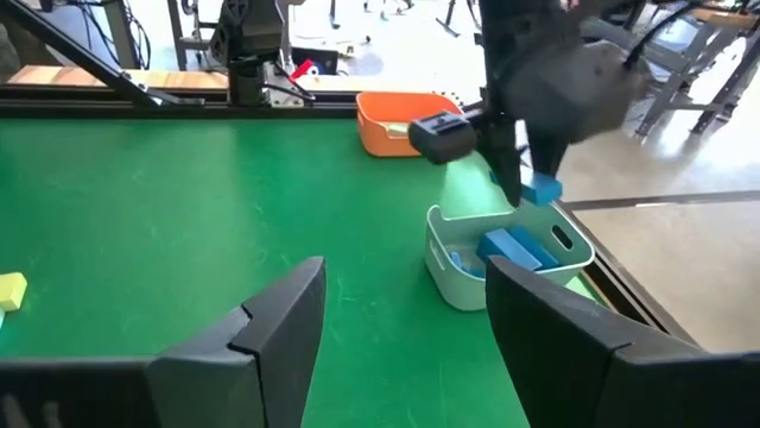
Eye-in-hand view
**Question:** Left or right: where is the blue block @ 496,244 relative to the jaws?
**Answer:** right

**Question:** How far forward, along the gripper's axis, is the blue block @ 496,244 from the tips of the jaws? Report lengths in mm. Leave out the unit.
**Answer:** 265

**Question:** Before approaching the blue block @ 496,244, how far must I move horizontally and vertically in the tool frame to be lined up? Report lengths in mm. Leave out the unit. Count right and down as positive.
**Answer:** 113, 117

